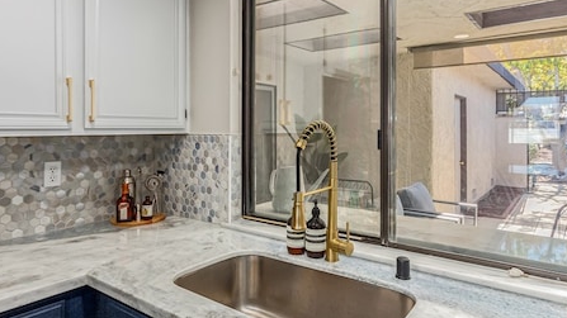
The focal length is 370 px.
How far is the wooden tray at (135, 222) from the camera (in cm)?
190.2
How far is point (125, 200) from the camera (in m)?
1.91
